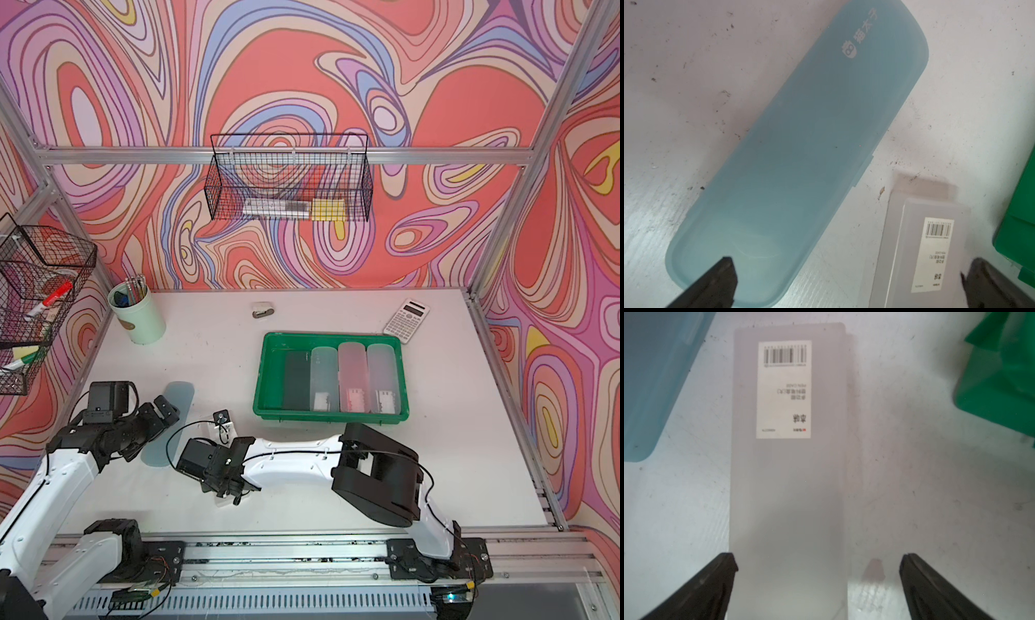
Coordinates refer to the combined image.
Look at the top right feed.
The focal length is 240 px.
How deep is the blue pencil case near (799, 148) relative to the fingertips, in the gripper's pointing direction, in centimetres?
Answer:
6.8
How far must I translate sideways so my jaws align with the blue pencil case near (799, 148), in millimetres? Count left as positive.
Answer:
32
